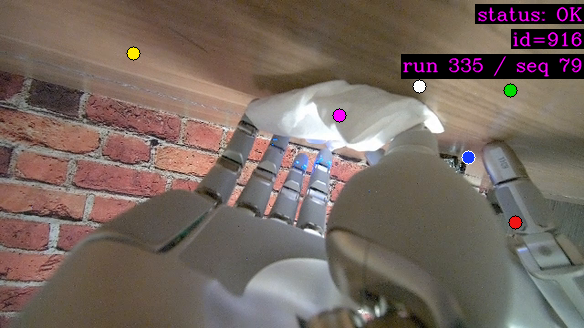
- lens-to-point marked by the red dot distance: 11.8 cm
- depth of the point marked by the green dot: 7.8 cm
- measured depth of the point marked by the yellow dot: 13.0 cm
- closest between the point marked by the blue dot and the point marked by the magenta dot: The point marked by the magenta dot
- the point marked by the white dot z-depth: 9.0 cm
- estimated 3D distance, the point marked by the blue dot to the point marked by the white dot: 20.8 cm
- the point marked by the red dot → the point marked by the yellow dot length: 25.2 cm
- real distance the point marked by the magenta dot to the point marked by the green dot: 6.5 cm
